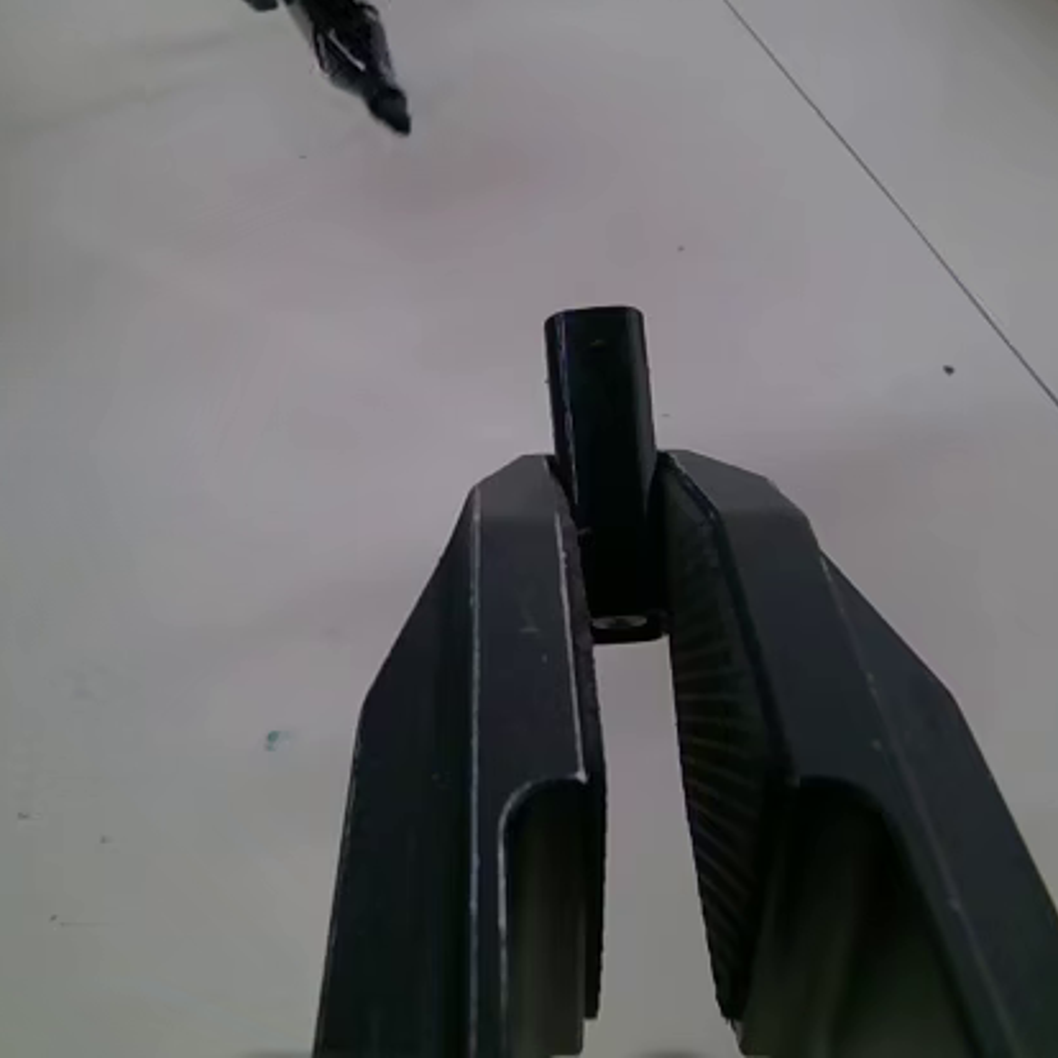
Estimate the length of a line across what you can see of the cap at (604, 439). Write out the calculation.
Actual size ≈ 3.4 cm
Edges: (591, 307), (624, 640)
Apparent size = √((624 − 591)² + (640 − 307)²) = 335 px
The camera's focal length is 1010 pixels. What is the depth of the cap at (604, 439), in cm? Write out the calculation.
Distance from the camera = focal length × actual size / apparent size = 1010 × 3.4 / 335 = 10.3 cm
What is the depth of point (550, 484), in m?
0.092
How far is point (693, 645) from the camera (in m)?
0.078
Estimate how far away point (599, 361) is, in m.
0.103
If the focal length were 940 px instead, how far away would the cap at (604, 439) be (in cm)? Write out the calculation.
Distance from the camera = focal length × actual size / apparent size = 940 × 3.4 / 335 = 9.5 cm
